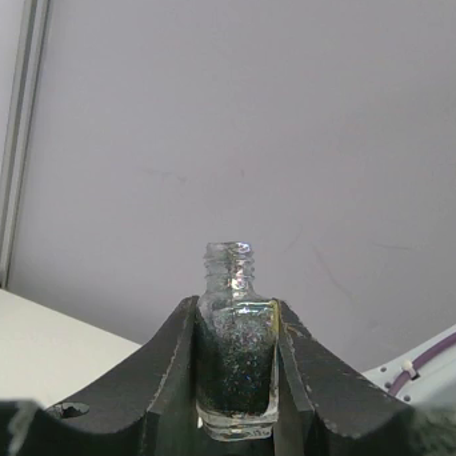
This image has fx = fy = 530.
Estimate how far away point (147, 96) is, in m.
0.800
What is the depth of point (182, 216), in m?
0.862
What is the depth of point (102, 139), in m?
0.843
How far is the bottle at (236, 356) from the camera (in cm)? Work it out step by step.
Physical size ≈ 5.0 cm
Edges: (236, 242), (236, 439)
Size in the image = 439 - 242 = 197 px
Depth = focal length * physical size / size in the image = 530 * 5.0 / 197 = 13.5 cm
